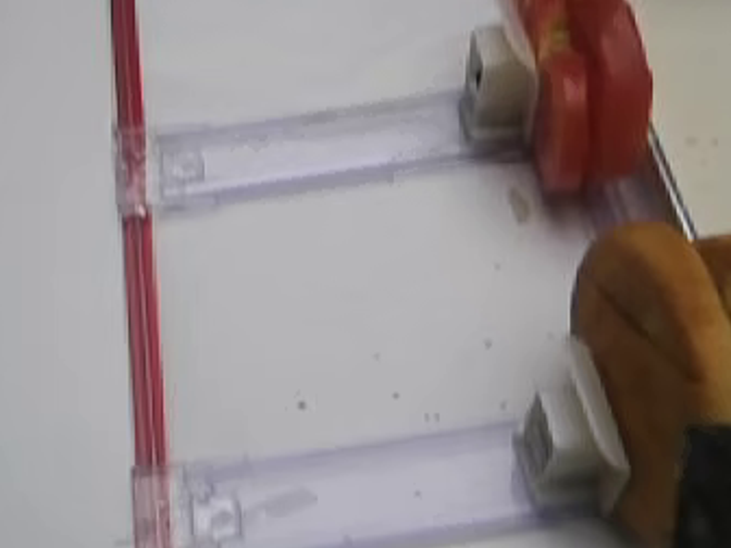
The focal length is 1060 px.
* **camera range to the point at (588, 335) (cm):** 31
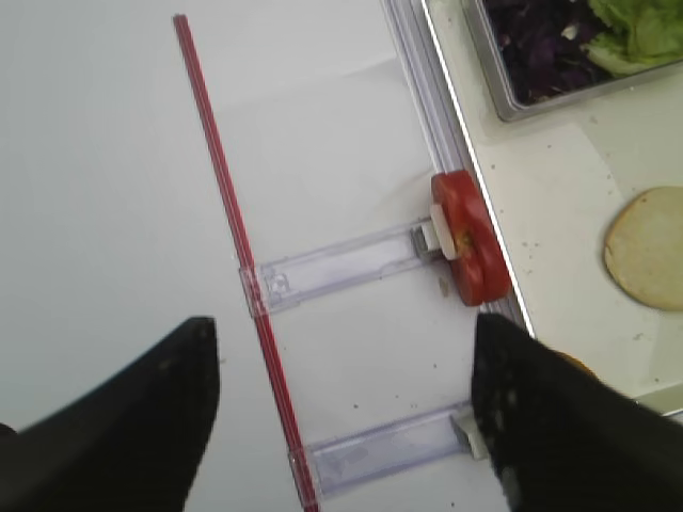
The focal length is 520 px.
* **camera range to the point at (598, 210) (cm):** 39
